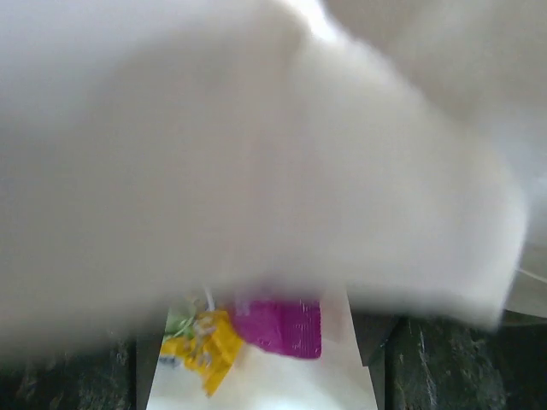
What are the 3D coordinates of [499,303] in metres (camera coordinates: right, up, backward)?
(0.149, -0.065, -0.221)

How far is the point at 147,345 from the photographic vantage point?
0.113m

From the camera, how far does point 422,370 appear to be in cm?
7.2

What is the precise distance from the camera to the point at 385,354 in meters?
0.095

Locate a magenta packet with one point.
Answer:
[278, 330]

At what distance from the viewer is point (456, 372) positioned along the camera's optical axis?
6.1 cm

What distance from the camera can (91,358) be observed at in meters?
0.078

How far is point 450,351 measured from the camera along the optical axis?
2.40 inches

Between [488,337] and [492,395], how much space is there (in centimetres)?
1.3

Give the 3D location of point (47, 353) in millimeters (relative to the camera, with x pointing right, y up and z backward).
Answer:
(-42, -27, -61)

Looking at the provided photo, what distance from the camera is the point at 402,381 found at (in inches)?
3.27

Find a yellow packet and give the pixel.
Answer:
(208, 345)

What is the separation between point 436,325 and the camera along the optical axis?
6.6cm

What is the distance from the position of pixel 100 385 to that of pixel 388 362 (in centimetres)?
7.5
